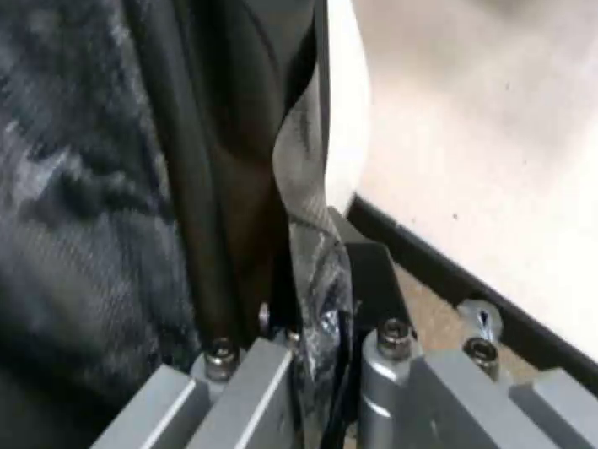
### What's the front-to-back distance from point (x=433, y=89) to point (x=439, y=291), relative to the camera?
It's 11.5 centimetres farther away.

### Depth-wise, which is further back, point (x=479, y=60) or point (x=577, y=320)?
It's point (x=577, y=320).

### From this vantage point, how far off is point (x=420, y=311)?
It's roughly 59.2 centimetres from the lens.

### how far away is point (x=433, y=89) from point (x=577, y=320)
Somewhere around 29.3 centimetres.

### Which lies at a shorter distance from the camera: point (x=513, y=335) or point (x=467, y=20)?
Going with point (x=467, y=20).

### how far is point (x=467, y=20) from point (x=420, y=311) in real life
Looks like 30.3 centimetres.

### how far apart point (x=479, y=60) and point (x=439, y=291)
Straight line: 26.9 centimetres.

